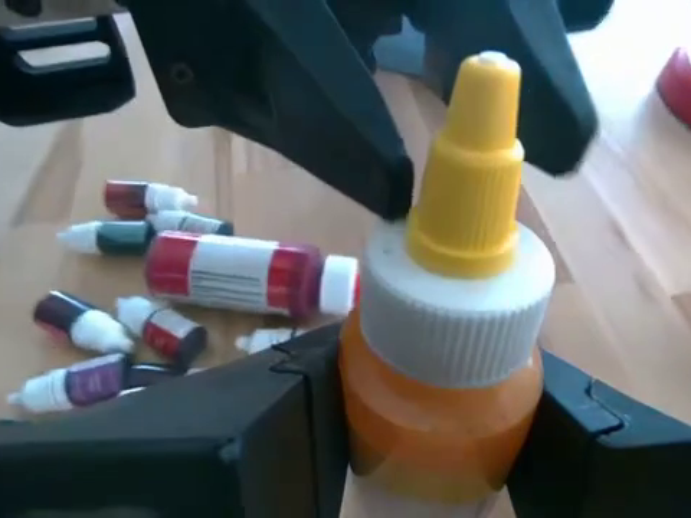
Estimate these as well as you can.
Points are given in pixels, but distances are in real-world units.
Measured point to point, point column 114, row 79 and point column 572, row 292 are 219 millimetres apart.
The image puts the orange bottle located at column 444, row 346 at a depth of 61 millimetres.
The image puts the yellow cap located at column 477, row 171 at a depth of 55 millimetres.
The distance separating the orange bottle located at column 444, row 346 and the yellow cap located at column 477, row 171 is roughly 23 millimetres.
